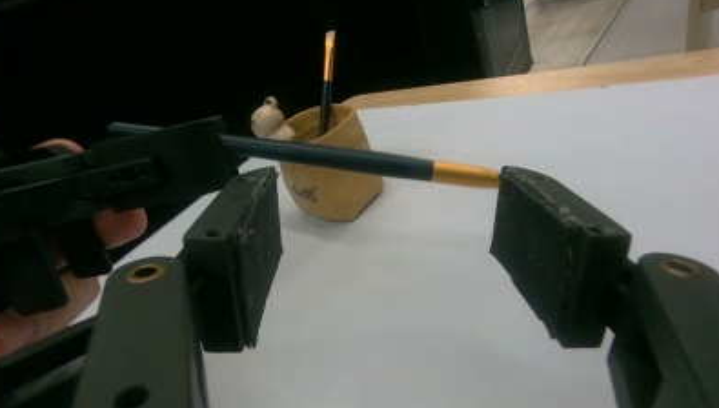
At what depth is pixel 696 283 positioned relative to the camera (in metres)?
0.064

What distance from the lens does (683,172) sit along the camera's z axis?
23.3cm

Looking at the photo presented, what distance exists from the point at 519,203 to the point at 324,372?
165 mm

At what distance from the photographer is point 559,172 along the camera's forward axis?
0.277 metres

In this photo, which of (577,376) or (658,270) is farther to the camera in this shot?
(577,376)

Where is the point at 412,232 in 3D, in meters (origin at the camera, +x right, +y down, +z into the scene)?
(0.038, 0.020, 0.286)

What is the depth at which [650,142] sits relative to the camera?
0.867 ft

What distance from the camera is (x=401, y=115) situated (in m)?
0.467

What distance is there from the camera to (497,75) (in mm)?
1639

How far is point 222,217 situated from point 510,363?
158 mm

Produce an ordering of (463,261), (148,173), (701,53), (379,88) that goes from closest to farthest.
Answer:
(148,173) → (463,261) → (701,53) → (379,88)

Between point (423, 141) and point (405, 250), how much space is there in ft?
0.511

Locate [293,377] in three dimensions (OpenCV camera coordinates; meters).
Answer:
(-0.037, 0.098, 0.221)

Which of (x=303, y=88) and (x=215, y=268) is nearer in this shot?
(x=215, y=268)

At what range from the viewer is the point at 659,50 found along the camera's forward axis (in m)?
1.823

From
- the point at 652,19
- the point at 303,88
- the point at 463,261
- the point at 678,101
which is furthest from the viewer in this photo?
the point at 652,19

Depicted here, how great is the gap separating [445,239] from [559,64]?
2.236 meters

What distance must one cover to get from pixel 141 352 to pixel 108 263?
12.9 cm

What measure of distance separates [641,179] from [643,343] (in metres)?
0.221

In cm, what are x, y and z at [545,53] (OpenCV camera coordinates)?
(108.4, -87.8, 230.4)

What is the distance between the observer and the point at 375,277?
0.858ft

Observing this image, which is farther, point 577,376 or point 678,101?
point 678,101

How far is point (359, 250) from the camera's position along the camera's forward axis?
29.2 cm
